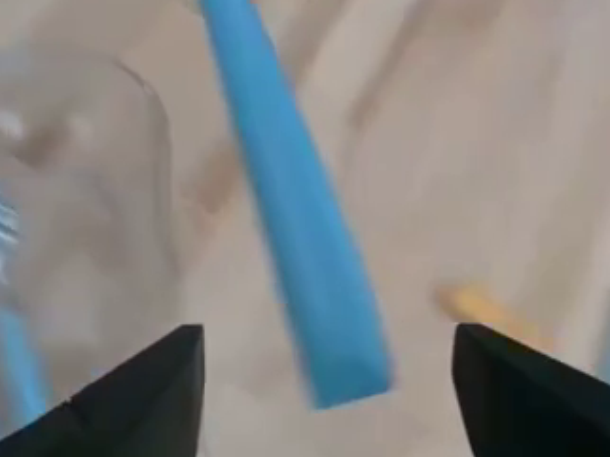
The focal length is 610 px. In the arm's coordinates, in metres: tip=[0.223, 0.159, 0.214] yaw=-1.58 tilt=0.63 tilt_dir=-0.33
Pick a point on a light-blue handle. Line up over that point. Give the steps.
Light-blue handle: at (317, 260)
Spot straight below the gripper: (327, 347)
Gap right in the picture ~ -0.005 m
Gap up in the picture ~ 0.014 m
Picture right, in the arm's axes = (cos(yaw), sin(yaw)) = (cos(-1.58), sin(-1.58)) = (-0.009, -1.000)
Picture up, in the arm's axes = (-sin(yaw), cos(yaw)) = (1.000, -0.009)
Move = gap right * picture right + gap up * picture up = -0.005 * (-0.009, -1.000) + 0.014 * (1.000, -0.009) = (0.014, 0.005) m
New position = tip + move = (0.223, 0.159) + (0.014, 0.005) = (0.237, 0.164) m
Length of the move = sqrt(0.014**2 + 0.005**2) = 0.015 m
Already lined up (within 0.02 m)? 0.015 < 0.02, so yes
